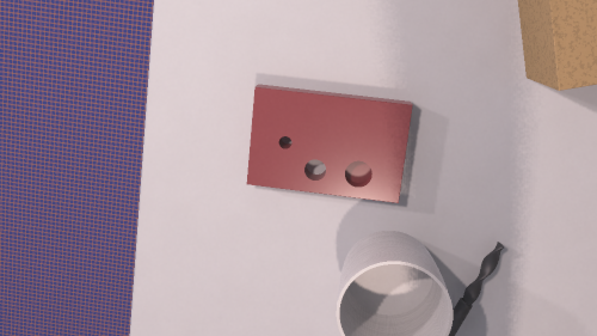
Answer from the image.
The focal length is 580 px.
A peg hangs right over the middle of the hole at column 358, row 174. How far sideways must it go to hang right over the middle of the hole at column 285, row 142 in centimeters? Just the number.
6.7
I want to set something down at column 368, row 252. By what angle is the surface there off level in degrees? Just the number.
88
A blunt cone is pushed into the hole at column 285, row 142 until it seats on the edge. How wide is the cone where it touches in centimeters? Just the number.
1.1
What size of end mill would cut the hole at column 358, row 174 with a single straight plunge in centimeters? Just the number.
2.3
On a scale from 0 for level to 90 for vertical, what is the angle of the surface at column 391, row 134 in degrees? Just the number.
0
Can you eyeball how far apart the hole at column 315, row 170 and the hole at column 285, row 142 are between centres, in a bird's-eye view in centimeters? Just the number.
3.4
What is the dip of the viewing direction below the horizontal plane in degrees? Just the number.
74
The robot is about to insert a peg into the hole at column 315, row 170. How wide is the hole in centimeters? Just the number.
1.9
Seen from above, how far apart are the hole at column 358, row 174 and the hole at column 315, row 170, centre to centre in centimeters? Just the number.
3.7
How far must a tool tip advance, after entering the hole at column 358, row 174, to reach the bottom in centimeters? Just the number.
1.4
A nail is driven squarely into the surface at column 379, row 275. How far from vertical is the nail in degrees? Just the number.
0
